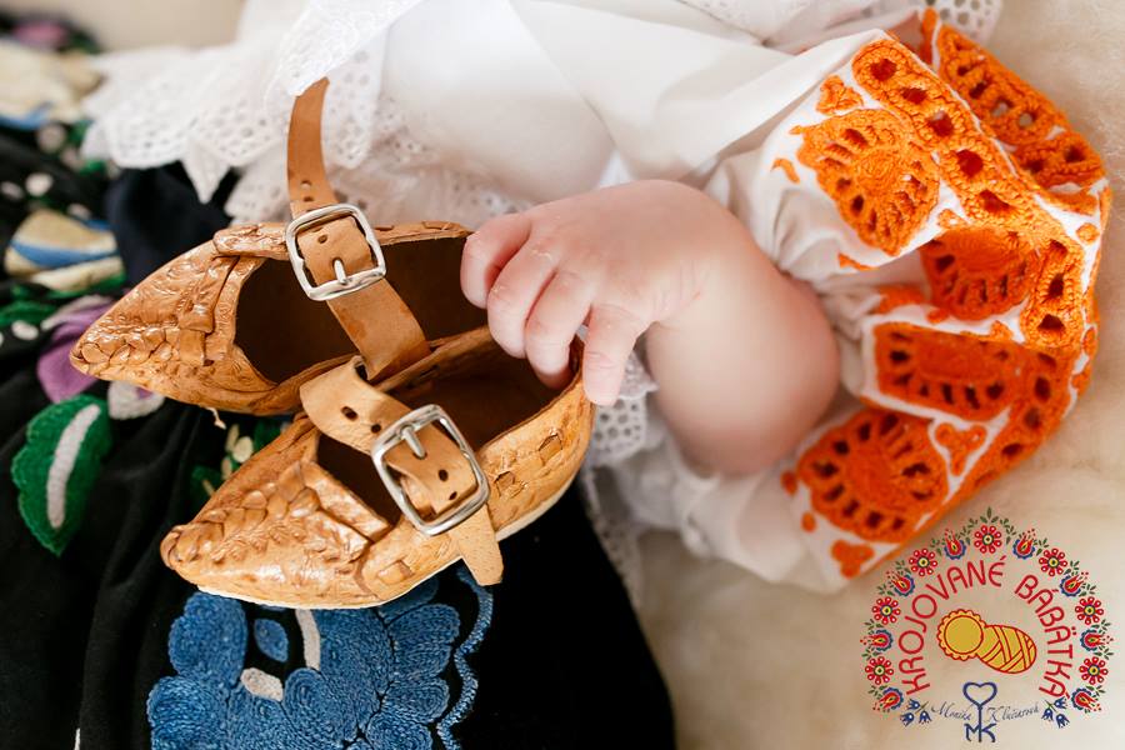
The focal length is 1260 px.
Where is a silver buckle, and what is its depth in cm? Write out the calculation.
Position in the image: (420, 451)
Edge pixels: (401, 419), (458, 525)
Size in the image = sqrt((458 - 401)^2 + (525 - 419)^2) = 120 px
True size: about 2.7 cm
Distance from the camera = focal length * true size / size in the image = 1260 * 2.7 / 120 = 28.4 cm
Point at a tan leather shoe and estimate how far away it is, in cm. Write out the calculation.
Position in the image: (389, 483)
Edge pixels: (179, 573), (584, 400)
Size in the image = sqrt((584 - 179)^2 + (573 - 400)^2) = 440 px
True size: about 10.1 cm
Distance from the camera = focal length * true size / size in the image = 1260 * 10.1 / 440 = 28.9 cm
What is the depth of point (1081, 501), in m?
0.32
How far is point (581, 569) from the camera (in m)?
0.36
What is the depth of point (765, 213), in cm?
35.5
